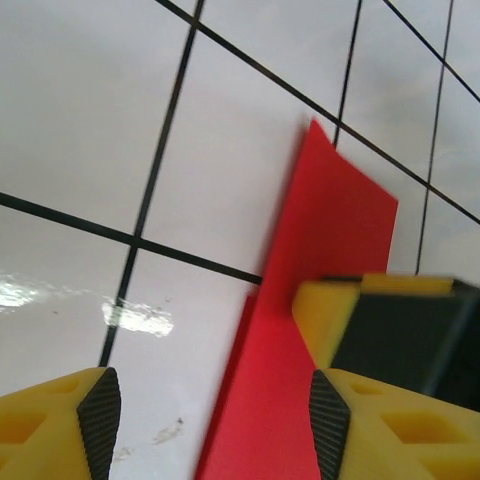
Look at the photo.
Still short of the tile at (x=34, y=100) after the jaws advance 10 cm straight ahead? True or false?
false
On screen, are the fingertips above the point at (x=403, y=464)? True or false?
true
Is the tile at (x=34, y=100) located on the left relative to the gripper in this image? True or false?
true
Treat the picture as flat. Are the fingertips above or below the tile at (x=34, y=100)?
below
